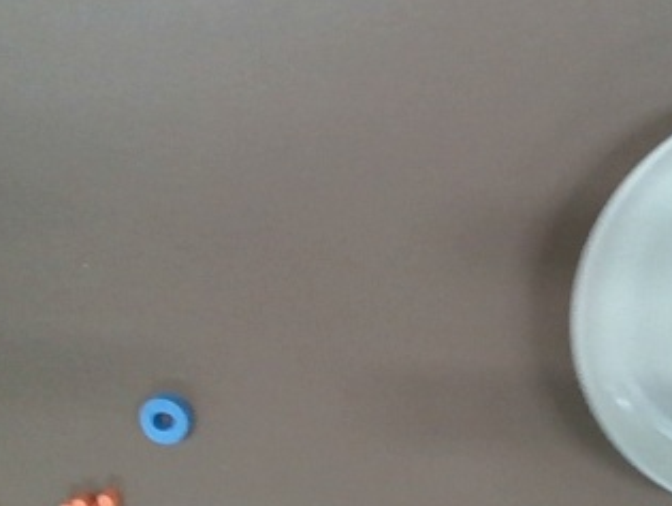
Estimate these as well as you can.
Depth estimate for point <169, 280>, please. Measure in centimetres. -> 41.3 cm
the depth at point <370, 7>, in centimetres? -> 36.7 cm
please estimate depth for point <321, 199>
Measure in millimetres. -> 391 mm
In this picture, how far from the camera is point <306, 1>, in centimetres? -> 37.1 cm
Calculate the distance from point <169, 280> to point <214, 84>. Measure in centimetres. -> 9.8 cm
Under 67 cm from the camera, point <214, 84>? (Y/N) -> Y
